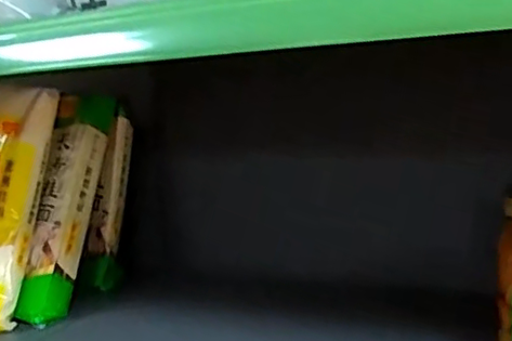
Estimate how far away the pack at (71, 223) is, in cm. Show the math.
Edge pixels: (91, 94), (41, 325)
True size ≈ 24.7 cm
Apparent size = √((91 − 41)² + (325 − 94)²) = 236 px
Focal length ≈ 680 px
Distance = focal length × true size ÷ apparent size = 680 × 24.7 ÷ 236 = 71.2 cm
